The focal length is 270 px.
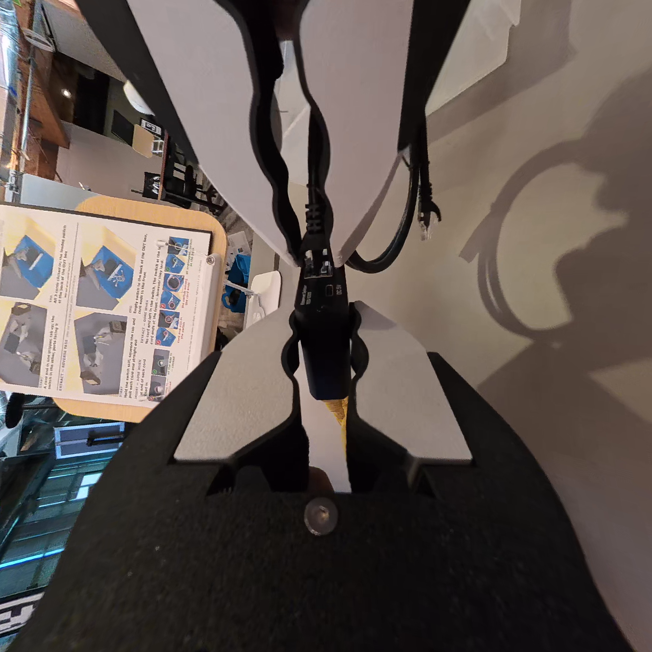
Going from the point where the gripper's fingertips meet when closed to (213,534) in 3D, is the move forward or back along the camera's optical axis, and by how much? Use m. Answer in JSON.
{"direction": "back", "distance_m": 0.097}

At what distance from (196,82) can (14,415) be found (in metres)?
4.422

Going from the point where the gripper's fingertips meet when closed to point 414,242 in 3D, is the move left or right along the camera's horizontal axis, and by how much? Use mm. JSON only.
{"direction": "right", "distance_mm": 86}

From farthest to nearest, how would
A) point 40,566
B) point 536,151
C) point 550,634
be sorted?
1. point 40,566
2. point 536,151
3. point 550,634

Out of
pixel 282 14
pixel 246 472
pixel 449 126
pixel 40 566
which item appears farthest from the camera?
pixel 40 566

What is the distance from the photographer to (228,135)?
8.5 cm

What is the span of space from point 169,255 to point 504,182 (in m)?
0.436

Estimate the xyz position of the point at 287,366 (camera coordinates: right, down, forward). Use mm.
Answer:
(-13, 13, 92)

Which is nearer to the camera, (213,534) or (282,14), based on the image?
(213,534)

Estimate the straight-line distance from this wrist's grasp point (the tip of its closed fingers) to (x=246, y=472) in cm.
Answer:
9.5

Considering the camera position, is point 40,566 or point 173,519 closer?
point 173,519

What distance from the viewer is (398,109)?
2.96 inches

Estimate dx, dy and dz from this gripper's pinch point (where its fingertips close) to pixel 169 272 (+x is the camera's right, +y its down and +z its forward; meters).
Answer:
(-0.242, -0.073, 0.282)

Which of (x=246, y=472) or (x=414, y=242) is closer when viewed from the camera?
(x=246, y=472)

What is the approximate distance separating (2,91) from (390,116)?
634.4 centimetres

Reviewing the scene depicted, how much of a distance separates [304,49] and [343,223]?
4.8 cm

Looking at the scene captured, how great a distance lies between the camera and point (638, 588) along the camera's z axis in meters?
0.130

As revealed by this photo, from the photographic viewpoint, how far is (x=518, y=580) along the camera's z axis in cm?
4.2

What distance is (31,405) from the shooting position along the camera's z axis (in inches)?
154.99

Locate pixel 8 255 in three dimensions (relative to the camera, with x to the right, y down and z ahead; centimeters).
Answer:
(-48.6, -10.8, 41.9)

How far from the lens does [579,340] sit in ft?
0.514

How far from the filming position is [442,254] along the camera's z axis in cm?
23.5

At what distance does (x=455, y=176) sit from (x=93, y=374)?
1.789 feet

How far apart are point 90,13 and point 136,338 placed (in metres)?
0.440

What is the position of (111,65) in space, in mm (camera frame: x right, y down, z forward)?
(-3848, -4671, 4909)

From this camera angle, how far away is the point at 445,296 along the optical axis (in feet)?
0.753

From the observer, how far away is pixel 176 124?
83 millimetres
